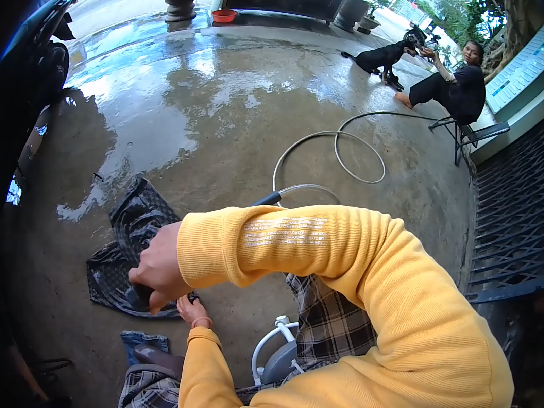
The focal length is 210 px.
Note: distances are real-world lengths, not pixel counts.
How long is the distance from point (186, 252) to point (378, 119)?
57.44 inches

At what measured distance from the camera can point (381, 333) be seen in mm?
152

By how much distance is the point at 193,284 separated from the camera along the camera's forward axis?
0.182m

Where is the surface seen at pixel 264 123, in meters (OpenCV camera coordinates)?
(-0.039, -0.384, 0.951)

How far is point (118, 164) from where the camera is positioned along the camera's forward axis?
2.392 feet

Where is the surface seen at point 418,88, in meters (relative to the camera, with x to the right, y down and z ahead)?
(1.259, -1.025, 1.279)

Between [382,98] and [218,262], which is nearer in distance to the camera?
[218,262]

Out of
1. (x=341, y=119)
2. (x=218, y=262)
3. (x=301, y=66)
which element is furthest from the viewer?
(x=301, y=66)

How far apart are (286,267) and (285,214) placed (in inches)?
2.06

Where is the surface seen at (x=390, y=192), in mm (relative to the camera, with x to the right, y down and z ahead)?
(610, -63, 960)

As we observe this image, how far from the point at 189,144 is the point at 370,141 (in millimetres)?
973

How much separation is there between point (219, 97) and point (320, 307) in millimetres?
1056

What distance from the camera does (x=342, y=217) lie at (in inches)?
8.12

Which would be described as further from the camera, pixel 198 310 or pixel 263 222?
pixel 198 310

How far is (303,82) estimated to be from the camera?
1182mm

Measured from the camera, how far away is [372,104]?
1.284 meters

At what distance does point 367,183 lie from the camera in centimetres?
94.4

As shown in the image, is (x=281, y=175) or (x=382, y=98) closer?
(x=281, y=175)

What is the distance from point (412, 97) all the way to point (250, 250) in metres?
1.981

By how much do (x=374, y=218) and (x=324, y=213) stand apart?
0.212 feet

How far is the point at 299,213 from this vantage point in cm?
20.7

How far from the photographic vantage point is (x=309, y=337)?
33.9cm

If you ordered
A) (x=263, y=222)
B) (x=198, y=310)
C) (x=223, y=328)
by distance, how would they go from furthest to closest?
(x=223, y=328) → (x=198, y=310) → (x=263, y=222)
